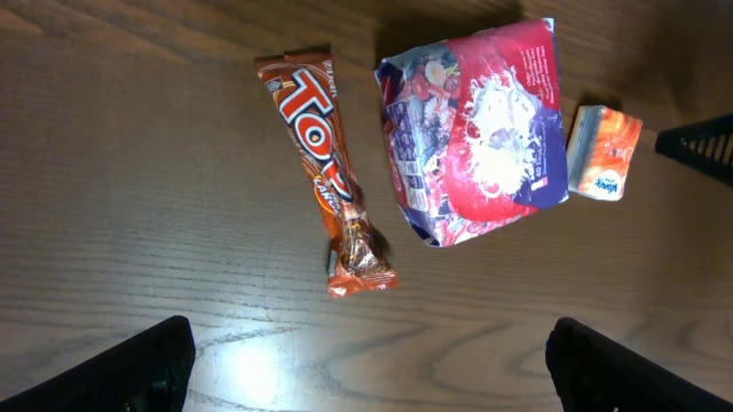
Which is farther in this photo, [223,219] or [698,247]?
[698,247]

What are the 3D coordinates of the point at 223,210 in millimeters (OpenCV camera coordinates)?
(-101, 2, 257)

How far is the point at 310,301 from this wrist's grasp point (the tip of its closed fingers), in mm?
203

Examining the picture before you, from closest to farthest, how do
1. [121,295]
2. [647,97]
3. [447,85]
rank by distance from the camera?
1. [447,85]
2. [121,295]
3. [647,97]

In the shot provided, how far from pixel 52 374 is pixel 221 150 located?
7.29 inches

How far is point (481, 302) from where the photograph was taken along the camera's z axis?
1.113ft

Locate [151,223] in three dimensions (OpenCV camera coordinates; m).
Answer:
(-0.145, 0.011, 0.244)

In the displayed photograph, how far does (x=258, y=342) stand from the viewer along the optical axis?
11.10 inches

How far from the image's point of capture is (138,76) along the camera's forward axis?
227 mm

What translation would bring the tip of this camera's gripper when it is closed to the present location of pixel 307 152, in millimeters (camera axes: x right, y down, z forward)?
(-40, -69, 146)

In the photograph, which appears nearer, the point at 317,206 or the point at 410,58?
the point at 410,58

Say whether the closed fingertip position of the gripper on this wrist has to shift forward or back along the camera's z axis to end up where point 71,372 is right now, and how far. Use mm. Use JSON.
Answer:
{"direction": "back", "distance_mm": 31}

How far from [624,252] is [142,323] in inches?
17.45

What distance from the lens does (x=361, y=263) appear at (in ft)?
0.860

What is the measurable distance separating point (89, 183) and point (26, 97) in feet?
0.185

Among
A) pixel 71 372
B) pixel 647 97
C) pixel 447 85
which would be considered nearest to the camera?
pixel 71 372

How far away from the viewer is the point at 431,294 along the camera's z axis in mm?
321

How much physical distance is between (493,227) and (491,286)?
9.7cm

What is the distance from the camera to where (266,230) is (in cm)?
26.8

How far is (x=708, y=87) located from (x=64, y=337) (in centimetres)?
60.3

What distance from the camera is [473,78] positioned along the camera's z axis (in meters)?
0.230

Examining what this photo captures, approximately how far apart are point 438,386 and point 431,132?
9.46 inches

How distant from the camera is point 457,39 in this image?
0.239m

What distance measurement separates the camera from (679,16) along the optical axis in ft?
1.151

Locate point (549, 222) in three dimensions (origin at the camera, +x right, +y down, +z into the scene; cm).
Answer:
(16.7, 1.5, 34.6)

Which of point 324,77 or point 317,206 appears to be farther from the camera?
point 317,206

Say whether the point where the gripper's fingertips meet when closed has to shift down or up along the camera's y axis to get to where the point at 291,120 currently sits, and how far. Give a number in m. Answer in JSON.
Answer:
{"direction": "up", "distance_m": 0.089}
